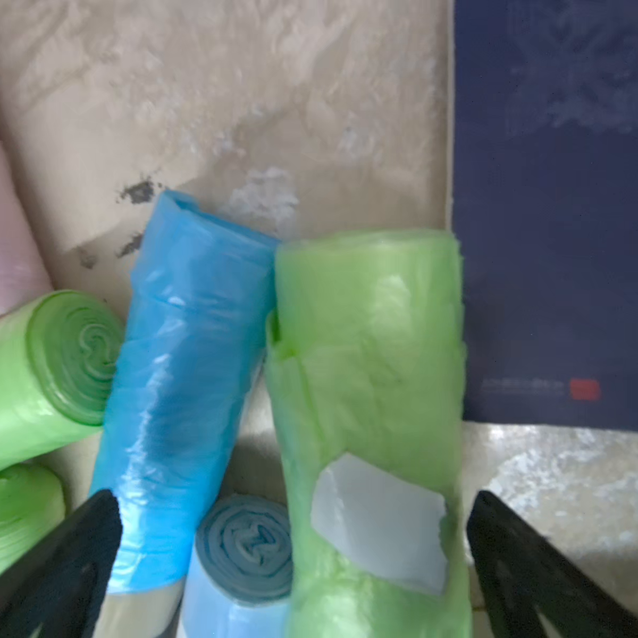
With the gripper opened to 7.6 cm, will the blue roll at column 202, row 284 fit between the fingers? Reply YES or NO.
Answer: YES
distance from camera to the blue roll at column 202, row 284?
Answer: 10.9 cm
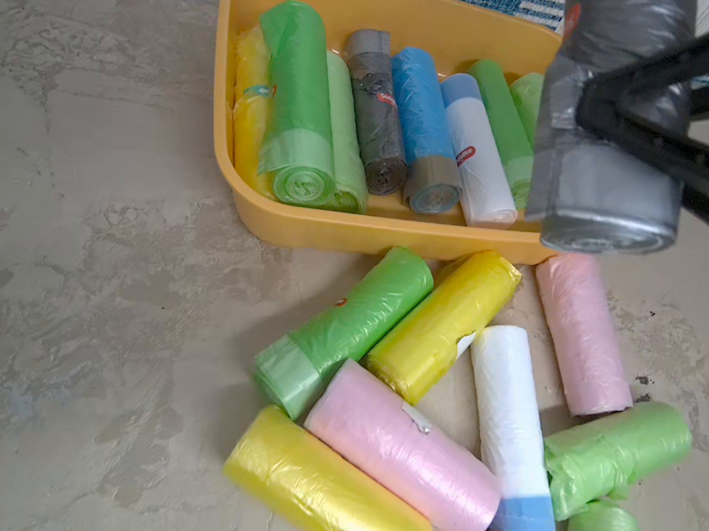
With the gripper opened to 2.7 cm, will the dark green roll at column 294, row 367 fit between the fingers? Reply YES or NO.
Answer: NO
distance from camera to the yellow roll at column 281, row 465?
Answer: 25.4 cm
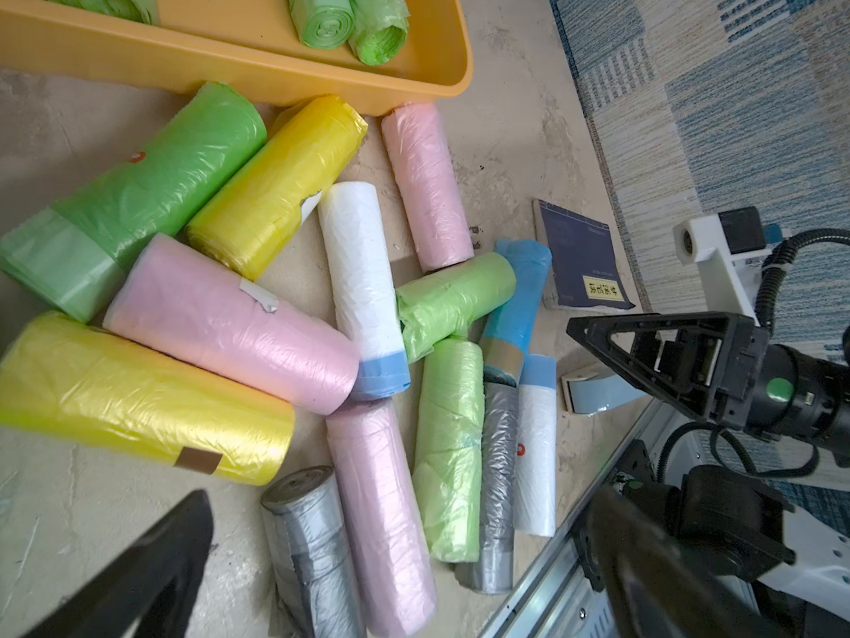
distance from camera to the yellow roll at column 81, row 385?
Answer: 16.2 cm
